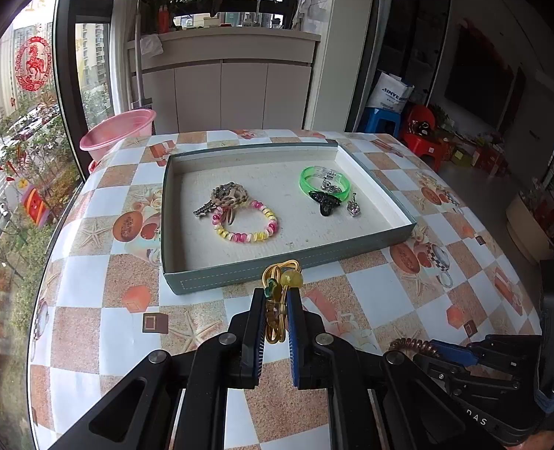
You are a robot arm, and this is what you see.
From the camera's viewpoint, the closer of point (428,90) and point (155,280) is point (155,280).
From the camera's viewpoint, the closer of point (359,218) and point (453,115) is point (359,218).
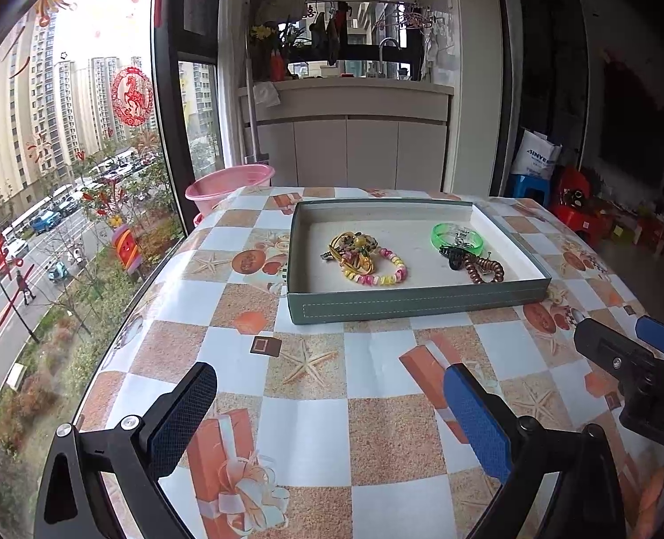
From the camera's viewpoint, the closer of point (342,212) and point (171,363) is point (171,363).
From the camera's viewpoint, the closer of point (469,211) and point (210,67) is point (469,211).
